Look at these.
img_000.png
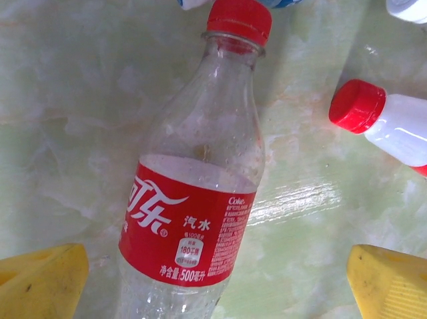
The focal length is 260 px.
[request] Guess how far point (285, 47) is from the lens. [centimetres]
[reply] 16.2 cm
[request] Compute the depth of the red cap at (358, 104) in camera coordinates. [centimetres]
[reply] 14.8 cm
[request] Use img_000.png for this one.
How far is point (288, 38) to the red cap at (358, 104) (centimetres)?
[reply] 5.8 cm
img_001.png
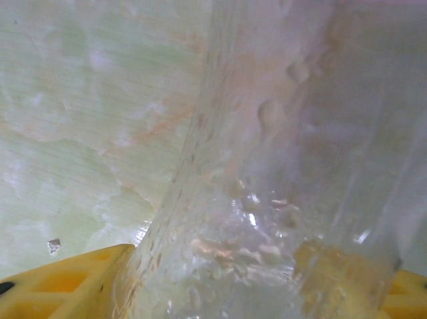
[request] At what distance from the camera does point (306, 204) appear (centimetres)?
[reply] 11.4 cm
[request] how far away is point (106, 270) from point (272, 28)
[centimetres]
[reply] 10.5 cm
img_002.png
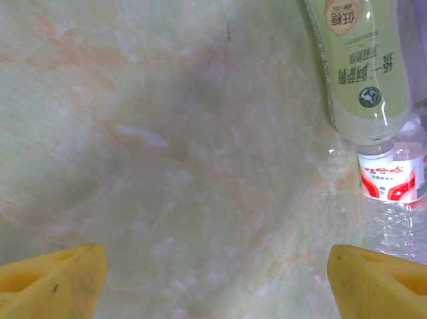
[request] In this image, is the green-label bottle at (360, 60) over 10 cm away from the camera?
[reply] Yep
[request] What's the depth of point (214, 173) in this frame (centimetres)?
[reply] 16.5 cm
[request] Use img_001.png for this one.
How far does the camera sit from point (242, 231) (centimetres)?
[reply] 11.4 cm
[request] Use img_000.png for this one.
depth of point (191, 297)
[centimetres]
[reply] 12.3 cm
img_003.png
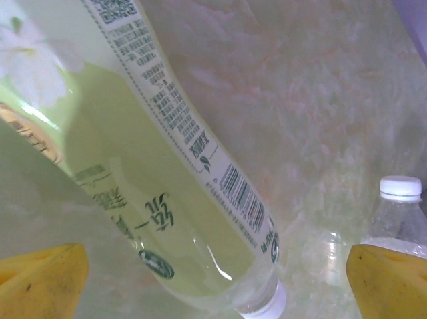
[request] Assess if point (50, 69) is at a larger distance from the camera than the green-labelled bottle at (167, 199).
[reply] Nope
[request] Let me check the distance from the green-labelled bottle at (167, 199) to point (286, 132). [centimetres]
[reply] 13.9 cm
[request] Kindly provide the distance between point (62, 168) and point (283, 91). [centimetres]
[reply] 16.1 cm
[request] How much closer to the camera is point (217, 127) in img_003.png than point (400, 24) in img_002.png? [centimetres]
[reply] 20.7 cm
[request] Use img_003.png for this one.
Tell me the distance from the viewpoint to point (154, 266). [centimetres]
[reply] 10.0 cm
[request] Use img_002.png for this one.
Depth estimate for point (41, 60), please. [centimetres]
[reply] 10.2 cm
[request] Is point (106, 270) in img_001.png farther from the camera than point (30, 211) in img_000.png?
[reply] Nope
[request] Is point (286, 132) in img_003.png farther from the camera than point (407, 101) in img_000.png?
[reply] Yep
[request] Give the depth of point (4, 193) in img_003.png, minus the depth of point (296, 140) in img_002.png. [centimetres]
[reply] -10.9 cm
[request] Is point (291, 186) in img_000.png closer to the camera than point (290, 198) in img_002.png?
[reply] Yep
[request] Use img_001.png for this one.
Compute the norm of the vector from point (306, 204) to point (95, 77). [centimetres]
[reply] 11.0 cm
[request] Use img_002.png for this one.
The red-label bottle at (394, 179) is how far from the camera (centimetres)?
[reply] 26.9 cm
